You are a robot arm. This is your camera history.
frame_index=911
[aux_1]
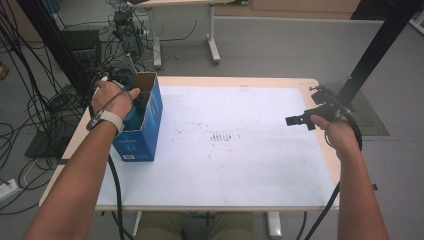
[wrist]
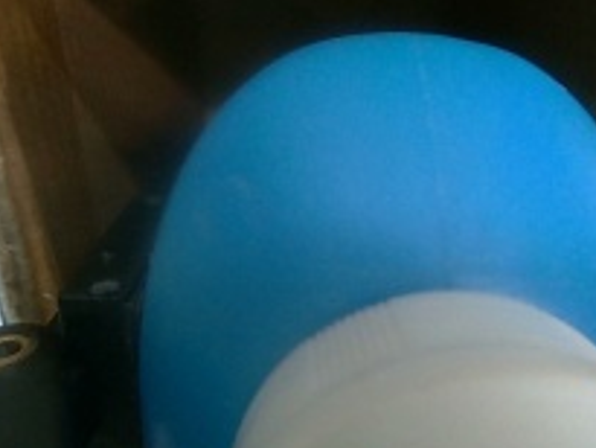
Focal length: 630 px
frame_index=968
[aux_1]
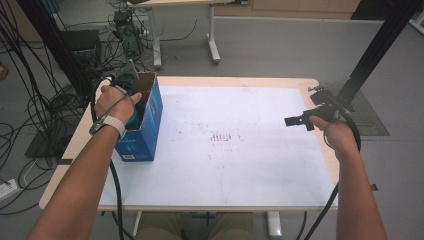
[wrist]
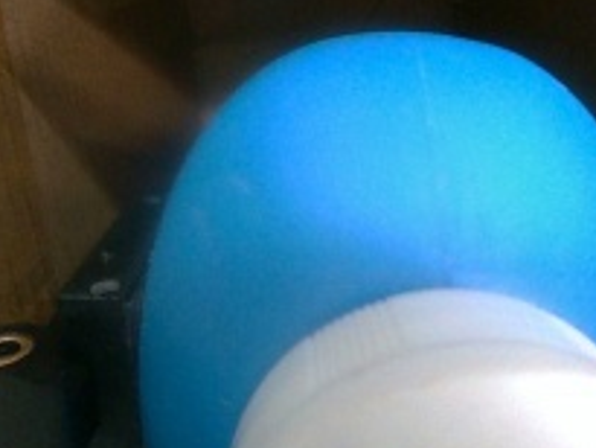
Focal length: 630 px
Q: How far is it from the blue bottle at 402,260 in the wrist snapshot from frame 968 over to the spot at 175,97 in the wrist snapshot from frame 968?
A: Roughly 12.5 centimeters.
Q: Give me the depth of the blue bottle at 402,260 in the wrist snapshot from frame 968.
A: 6.8 centimeters, roughly.
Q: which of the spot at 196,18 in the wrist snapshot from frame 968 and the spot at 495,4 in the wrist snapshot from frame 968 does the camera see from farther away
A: The farther one is the spot at 196,18 in the wrist snapshot from frame 968.
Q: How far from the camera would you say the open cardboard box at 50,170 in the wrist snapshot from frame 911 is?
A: 9.1 centimeters from the camera.
